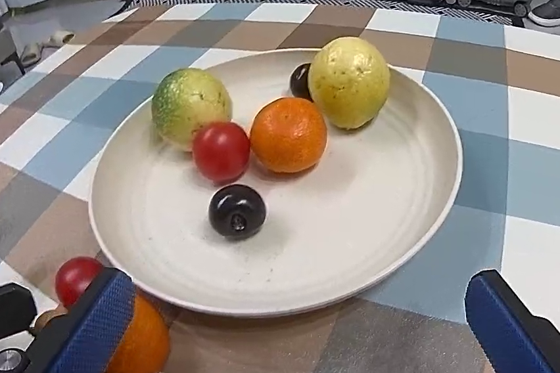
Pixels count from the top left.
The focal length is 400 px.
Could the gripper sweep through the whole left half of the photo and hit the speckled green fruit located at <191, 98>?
Yes.
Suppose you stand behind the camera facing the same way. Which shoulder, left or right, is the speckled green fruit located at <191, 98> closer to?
Left.
